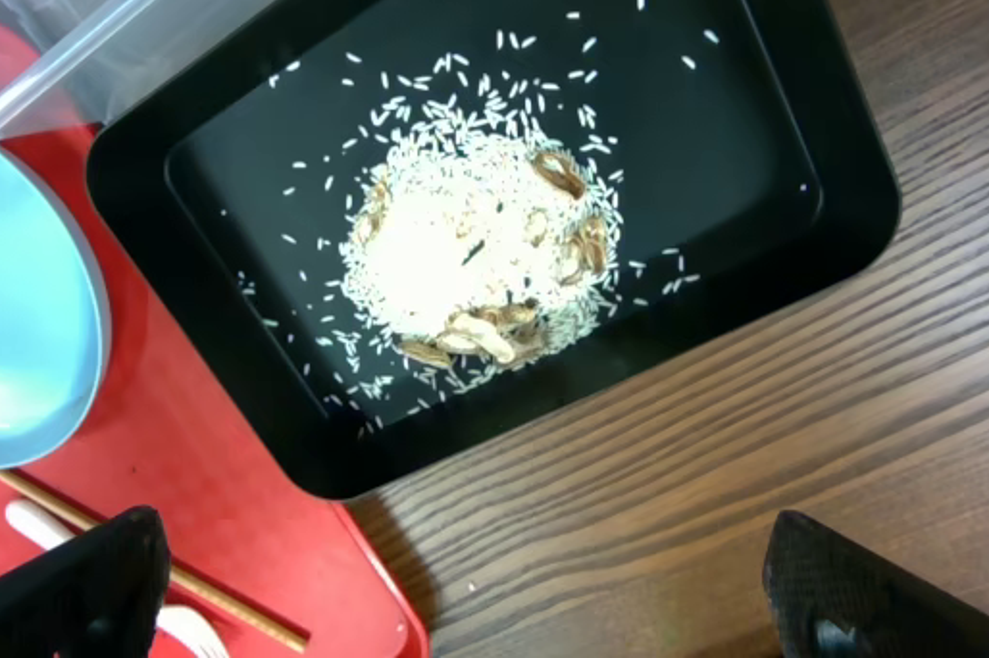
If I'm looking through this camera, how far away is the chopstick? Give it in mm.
350
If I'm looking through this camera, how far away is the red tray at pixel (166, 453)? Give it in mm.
336
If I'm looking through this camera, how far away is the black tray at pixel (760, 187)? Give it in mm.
255
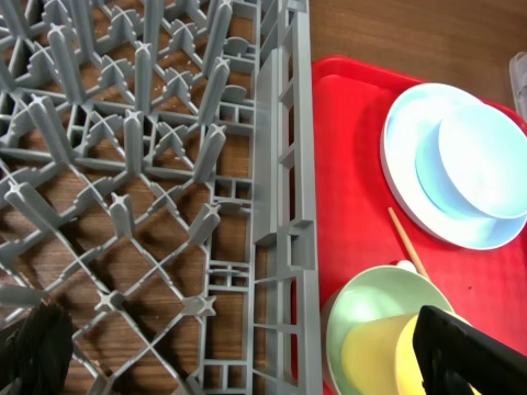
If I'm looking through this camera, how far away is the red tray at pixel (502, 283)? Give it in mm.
359
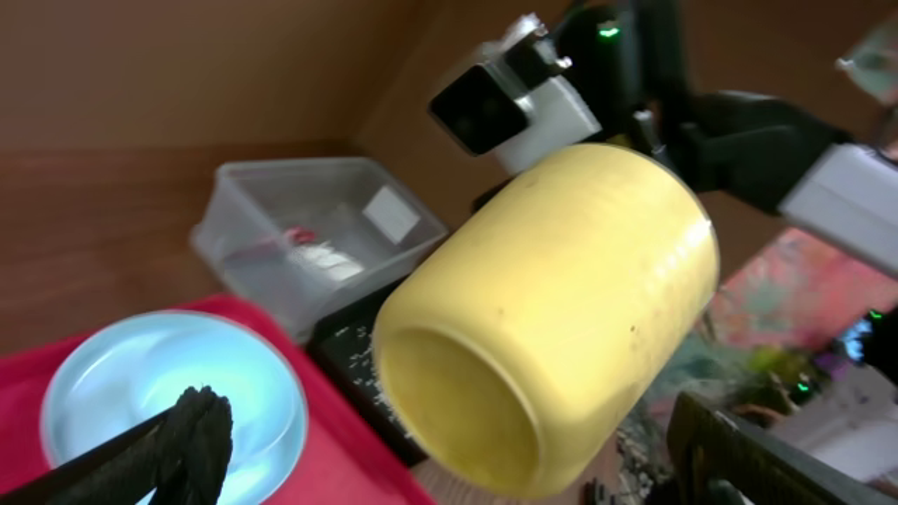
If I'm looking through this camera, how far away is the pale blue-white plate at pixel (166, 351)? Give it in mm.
383
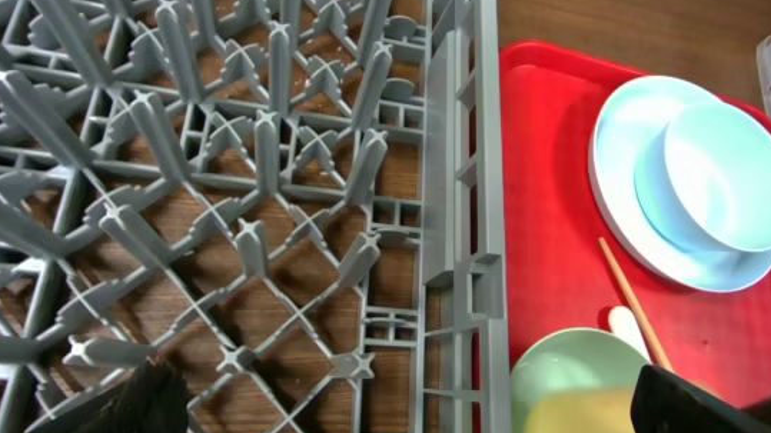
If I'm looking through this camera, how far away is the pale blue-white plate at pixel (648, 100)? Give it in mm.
390
